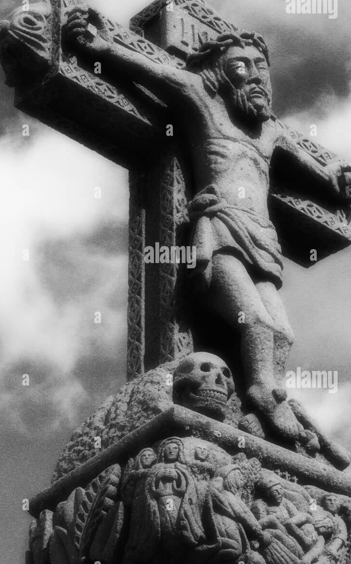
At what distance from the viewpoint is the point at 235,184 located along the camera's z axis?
29.8 feet

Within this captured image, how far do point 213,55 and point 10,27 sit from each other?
1.58m

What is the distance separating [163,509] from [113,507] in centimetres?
43

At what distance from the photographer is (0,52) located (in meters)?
8.93

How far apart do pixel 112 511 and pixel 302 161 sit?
3751 mm

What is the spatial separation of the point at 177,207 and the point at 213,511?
266cm

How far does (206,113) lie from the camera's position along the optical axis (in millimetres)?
9341

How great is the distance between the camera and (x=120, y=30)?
9.37 metres

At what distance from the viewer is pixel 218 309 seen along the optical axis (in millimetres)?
8572

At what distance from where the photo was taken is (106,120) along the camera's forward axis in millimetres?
9291

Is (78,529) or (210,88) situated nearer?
(78,529)

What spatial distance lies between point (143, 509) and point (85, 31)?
138 inches

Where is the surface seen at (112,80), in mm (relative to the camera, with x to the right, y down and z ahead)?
(-443, -1425, 9267)

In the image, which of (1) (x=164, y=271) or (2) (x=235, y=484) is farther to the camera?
(1) (x=164, y=271)

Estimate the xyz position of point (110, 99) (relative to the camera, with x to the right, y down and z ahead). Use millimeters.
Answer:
(-454, -1272, 9143)

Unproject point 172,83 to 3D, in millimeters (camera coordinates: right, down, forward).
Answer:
(-19, -1406, 9300)

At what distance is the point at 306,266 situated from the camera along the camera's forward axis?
422 inches

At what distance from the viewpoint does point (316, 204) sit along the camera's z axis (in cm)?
1042

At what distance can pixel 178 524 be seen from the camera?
7.03 metres

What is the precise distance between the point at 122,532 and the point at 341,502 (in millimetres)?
1530

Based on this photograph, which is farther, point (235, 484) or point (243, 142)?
point (243, 142)
